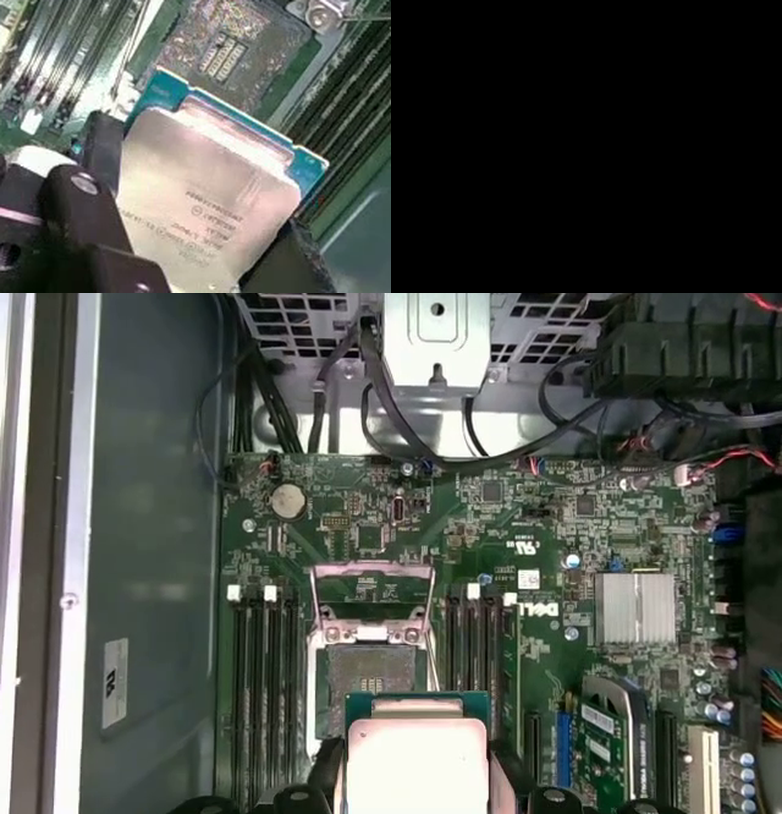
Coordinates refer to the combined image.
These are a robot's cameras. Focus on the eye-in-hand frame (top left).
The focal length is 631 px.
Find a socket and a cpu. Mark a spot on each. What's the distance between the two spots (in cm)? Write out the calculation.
Socket: at (235, 30), depth ≈ 25.8 cm
Cpu: at (212, 197), depth ≈ 14.3 cm
Offset across the image ≈ 7.9 cm
Depth offset = 25.8 - 14.3 = 11.5 cm
Distance = sqrt(offset across the image^2 + depth offset^2) = sqrt(7.9^2 + 11.5^2) = 14.0 cm
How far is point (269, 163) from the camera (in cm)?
14.1
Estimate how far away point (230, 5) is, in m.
0.252
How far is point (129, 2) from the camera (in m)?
0.254
